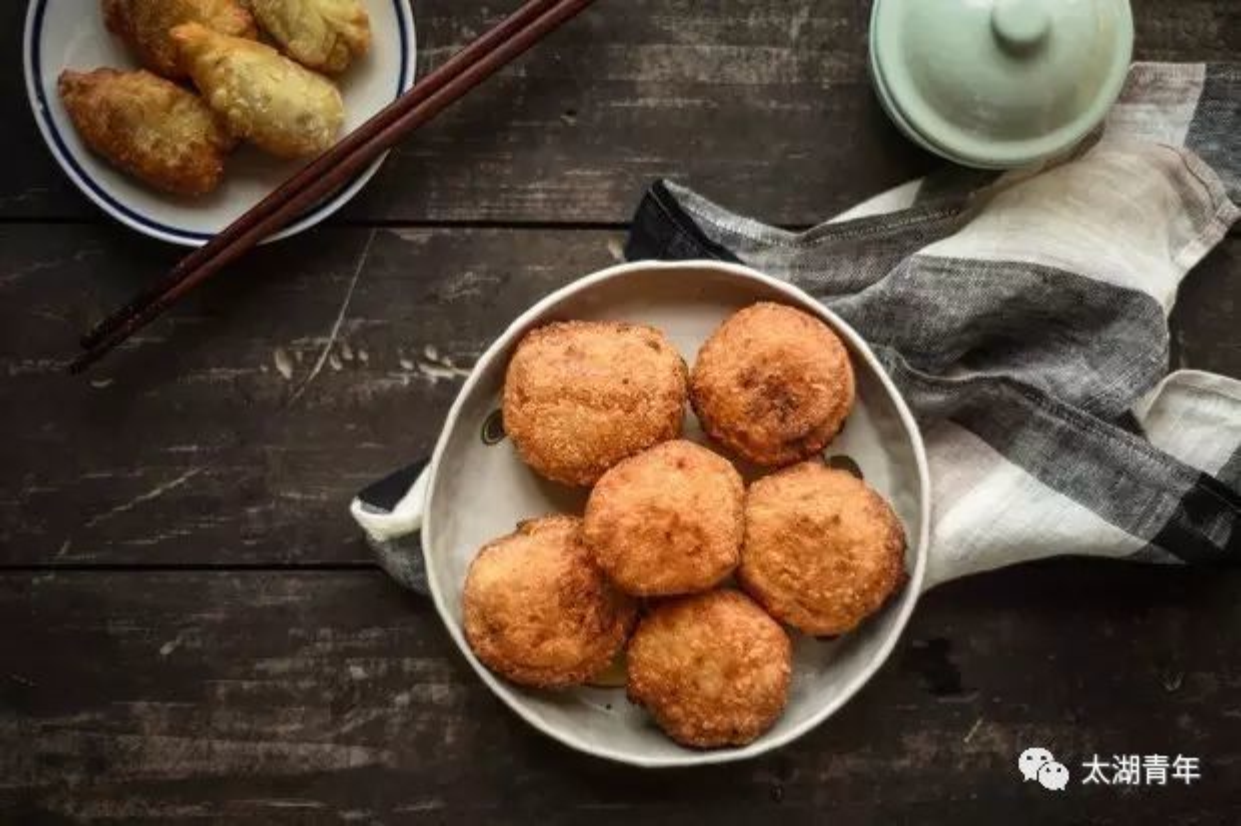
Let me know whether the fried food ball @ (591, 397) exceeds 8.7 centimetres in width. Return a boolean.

False

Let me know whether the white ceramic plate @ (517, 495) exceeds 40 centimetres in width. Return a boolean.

False

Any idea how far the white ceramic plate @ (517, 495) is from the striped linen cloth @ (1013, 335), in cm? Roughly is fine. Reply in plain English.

They're about 21 centimetres apart.

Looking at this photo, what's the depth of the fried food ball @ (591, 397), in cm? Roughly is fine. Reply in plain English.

Looks like 69 centimetres.

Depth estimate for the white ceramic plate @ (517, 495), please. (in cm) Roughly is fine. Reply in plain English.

Depth: 73 centimetres.

